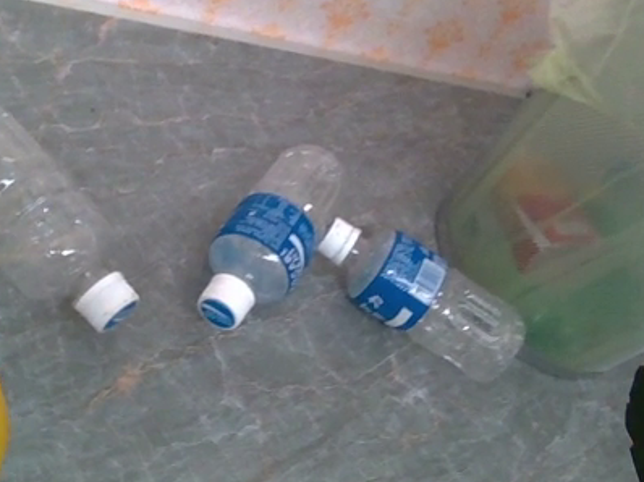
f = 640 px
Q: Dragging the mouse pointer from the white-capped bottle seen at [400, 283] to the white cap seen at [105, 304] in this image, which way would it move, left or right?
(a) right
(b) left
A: b
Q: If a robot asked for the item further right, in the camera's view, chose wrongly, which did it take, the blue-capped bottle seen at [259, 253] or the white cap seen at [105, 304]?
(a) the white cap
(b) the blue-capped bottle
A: a
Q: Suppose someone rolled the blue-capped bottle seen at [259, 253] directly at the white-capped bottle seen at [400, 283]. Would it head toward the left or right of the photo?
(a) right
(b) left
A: a
